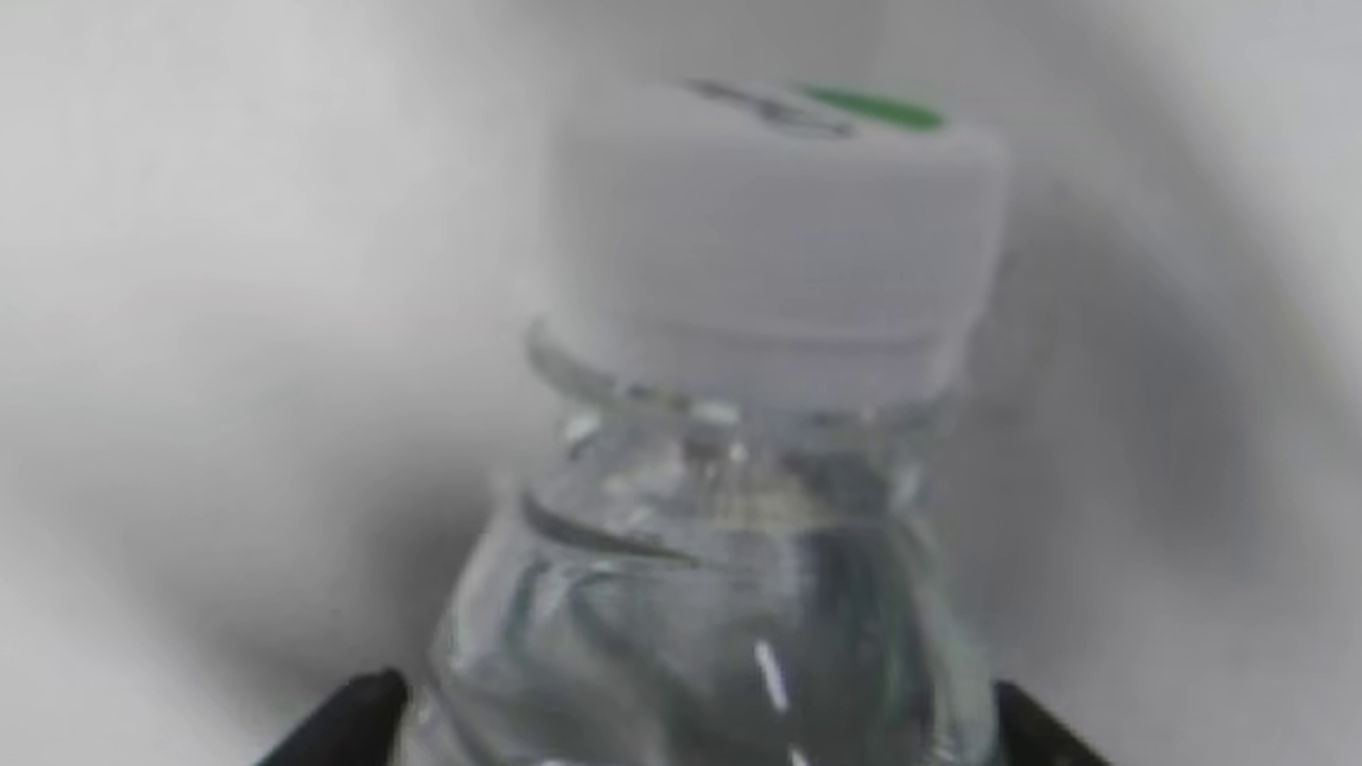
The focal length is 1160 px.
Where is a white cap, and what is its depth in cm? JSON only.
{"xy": [777, 247], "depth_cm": 11.5}
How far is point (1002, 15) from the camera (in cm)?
11.0
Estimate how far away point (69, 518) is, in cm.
12.6
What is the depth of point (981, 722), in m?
0.109
